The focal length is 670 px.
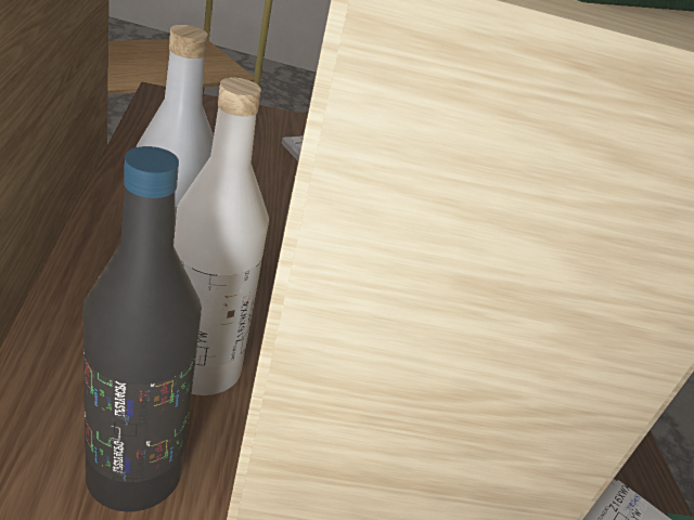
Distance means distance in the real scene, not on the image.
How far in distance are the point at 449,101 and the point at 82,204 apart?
0.673 metres

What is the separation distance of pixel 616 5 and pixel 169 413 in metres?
0.385

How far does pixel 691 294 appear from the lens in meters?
0.339

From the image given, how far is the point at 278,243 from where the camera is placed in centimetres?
86.8

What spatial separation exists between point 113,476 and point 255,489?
13.1 centimetres

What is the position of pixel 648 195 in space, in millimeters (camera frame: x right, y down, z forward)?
(141, -30, 306)

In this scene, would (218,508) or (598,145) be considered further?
(218,508)

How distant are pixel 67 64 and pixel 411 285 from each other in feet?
2.478

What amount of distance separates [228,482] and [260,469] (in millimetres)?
157

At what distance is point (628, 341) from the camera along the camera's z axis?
36.0 centimetres

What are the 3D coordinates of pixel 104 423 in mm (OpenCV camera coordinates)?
(-171, 115, 478)

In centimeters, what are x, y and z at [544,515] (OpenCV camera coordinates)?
(13.8, 17.8, 45.9)

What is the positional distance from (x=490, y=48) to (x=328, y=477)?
0.295 m

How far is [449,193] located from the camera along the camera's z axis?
1.015 feet

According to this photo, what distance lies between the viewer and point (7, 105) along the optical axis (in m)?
0.722

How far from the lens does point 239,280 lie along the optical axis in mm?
570

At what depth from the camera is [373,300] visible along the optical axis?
13.75 inches

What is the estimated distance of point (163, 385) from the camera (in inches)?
18.12

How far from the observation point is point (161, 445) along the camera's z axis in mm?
502
